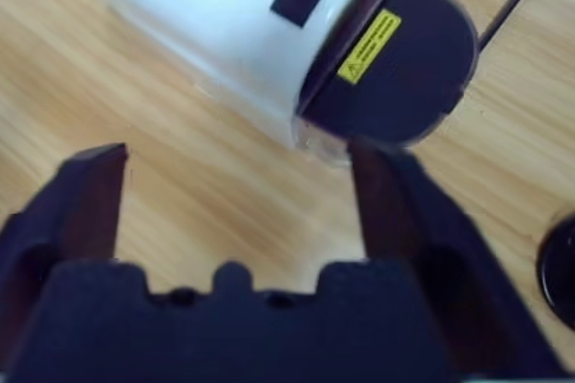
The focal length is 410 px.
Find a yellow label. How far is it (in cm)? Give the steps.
Position in the image: (384, 25)
Endpoints: (345, 79), (392, 14)
Size in the image = √((392 − 345)² + (79 − 14)²) = 80 px
Actual size ≈ 4.6 cm
Distance = focal length × actual size ÷ size in the image = 410 × 4.6 ÷ 80 = 23.6 cm
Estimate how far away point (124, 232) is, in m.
0.43
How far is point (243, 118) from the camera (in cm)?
41.9
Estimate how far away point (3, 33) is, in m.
0.47
